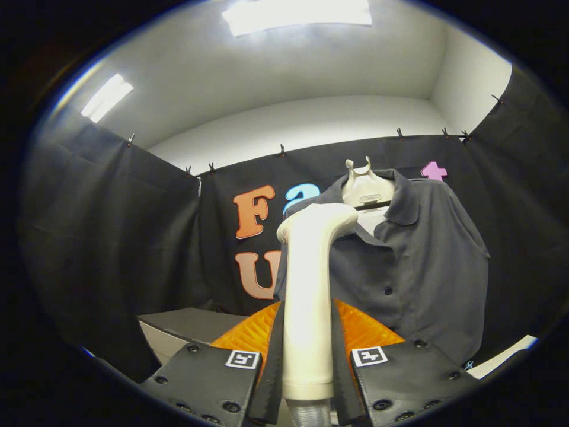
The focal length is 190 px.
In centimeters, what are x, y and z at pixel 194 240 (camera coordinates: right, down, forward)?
(-64.1, 20.9, 125.3)

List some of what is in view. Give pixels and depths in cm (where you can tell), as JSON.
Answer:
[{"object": "shirt", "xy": [419, 267], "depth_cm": 28.2}, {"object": "pale tabletop", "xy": [500, 356]}, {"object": "garment steamer", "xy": [310, 284], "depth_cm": 11.5}]

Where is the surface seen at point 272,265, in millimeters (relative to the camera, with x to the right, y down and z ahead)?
(-69, 331, 1051)

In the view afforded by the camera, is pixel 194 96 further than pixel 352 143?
Yes

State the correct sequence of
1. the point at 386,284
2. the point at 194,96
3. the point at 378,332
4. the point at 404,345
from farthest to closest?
the point at 194,96
the point at 386,284
the point at 378,332
the point at 404,345

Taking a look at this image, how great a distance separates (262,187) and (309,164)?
349 millimetres

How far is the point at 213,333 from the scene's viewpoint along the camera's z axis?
1.505 feet

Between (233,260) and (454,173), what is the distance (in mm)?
1521

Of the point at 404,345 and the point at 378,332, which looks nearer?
the point at 404,345

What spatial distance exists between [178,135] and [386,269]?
3.411 m

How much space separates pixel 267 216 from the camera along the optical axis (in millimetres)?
1164

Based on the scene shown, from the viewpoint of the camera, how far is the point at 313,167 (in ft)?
3.859

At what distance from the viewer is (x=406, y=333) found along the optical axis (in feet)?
0.761

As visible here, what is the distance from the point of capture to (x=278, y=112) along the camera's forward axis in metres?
2.124

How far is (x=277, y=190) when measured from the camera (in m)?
1.205

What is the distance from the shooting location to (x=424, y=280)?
26.8 cm

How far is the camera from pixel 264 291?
3.355 ft

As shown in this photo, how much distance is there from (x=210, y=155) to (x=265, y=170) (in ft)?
4.120
